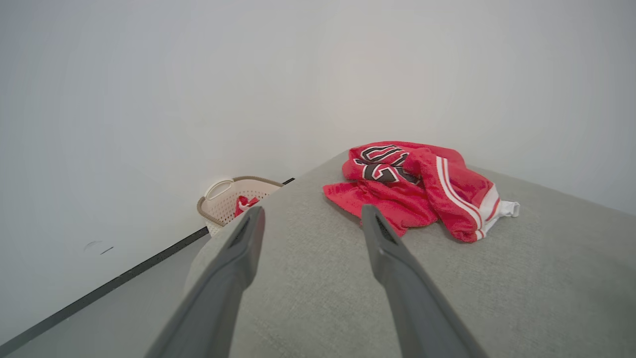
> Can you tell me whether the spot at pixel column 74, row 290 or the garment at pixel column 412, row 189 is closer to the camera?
The garment at pixel column 412, row 189.
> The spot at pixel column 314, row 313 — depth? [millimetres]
240 millimetres.
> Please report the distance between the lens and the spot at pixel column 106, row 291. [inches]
23.8 inches.
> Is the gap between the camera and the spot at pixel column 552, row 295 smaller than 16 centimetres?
No.
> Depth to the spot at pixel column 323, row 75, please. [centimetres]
83.2 centimetres.
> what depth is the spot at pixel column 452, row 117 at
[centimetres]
63.5 centimetres.
